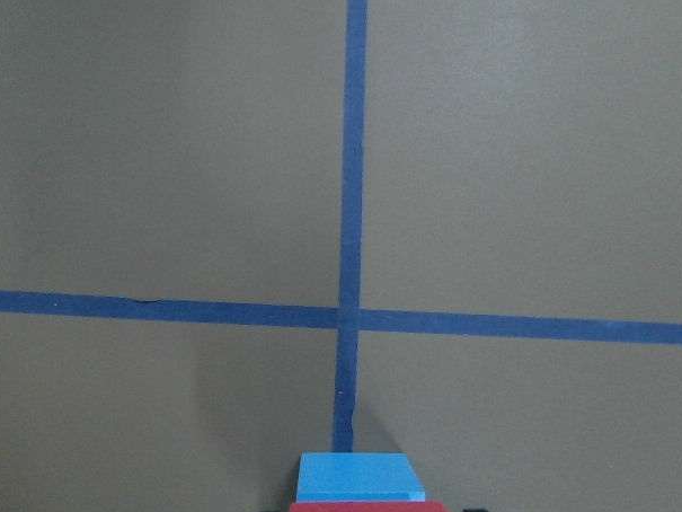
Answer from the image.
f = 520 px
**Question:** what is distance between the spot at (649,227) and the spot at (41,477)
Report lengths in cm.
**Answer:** Around 31.0 cm, point to point.

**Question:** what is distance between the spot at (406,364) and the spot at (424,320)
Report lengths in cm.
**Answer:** Around 2.2 cm, point to point.

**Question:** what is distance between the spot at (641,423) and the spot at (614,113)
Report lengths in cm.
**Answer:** Around 15.0 cm, point to point.

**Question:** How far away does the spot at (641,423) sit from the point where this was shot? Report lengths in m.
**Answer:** Depth: 0.249 m.

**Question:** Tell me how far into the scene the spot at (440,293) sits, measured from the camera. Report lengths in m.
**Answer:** Depth: 0.250 m.

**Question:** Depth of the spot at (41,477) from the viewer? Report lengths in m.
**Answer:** Somewhere near 0.238 m.

